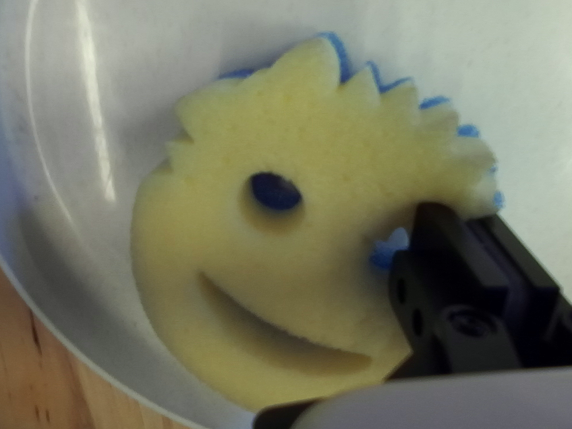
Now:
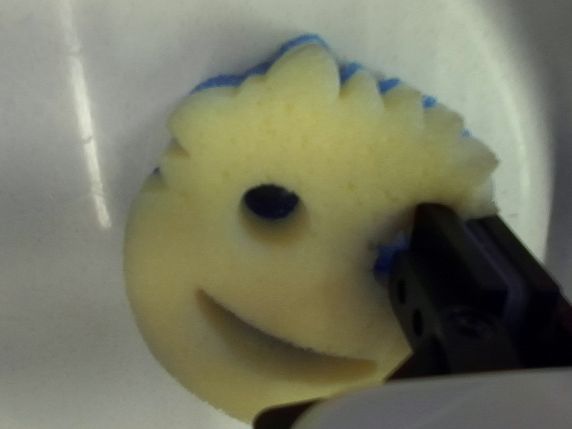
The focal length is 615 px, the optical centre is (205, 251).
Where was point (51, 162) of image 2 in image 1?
out of view
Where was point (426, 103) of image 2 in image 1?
moved
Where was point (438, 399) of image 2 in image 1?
on the gripper
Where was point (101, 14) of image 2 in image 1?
out of view
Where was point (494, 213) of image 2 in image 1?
on the gripper
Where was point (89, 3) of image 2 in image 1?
out of view
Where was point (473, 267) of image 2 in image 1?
on the gripper
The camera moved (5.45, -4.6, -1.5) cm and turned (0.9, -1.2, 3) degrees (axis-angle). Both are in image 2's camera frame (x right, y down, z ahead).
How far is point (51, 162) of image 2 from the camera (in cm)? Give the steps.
Same point in image 1: out of view, so can't triangulate
Depth ≈ 19.1 cm
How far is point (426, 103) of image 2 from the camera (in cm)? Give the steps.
Same point in image 1: it moved, so can't triangulate
Depth ≈ 14.9 cm
